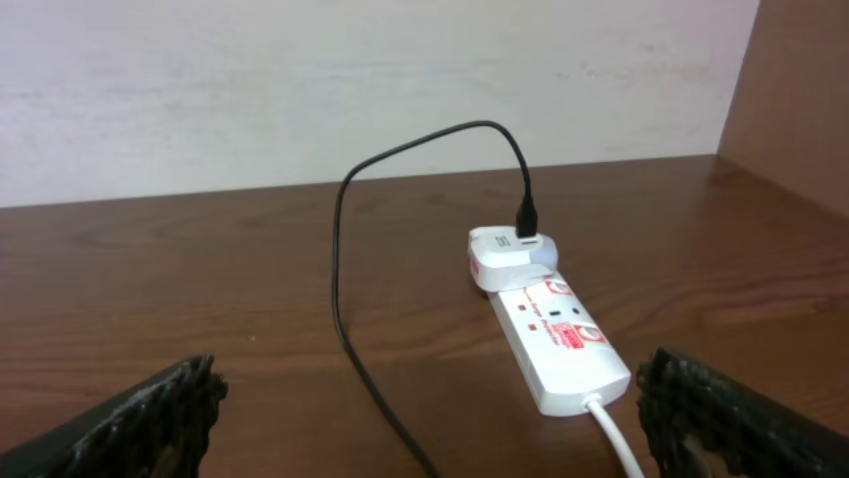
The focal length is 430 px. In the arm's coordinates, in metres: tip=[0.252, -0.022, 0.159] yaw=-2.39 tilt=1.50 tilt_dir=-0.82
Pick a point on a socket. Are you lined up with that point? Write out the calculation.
Socket: at (551, 331)
Going straight down, the gripper lands: below the image
Gap right in the image ≈ 0.086 m
Gap up in the image ≈ 0.169 m
Image right, in the arm's axes = (cos(yaw), sin(yaw)) = (cos(-2.39), sin(-2.39)) = (-0.731, -0.683)
Image up, in the arm's axes = (-sin(yaw), cos(yaw)) = (0.683, -0.731)
Move = gap right × image right + gap up × image up = 0.086 × (-0.731, -0.683) + 0.169 × (0.683, -0.731) = (0.053, -0.182) m
Goal = tip + move = (0.252, -0.022) + (0.053, -0.182) = (0.305, -0.204) m
Distance to move = √(0.053² + (-0.182)²) = 0.190 m
Lined up (within 0.02 m)? 0.190 ≥ 0.02, so no
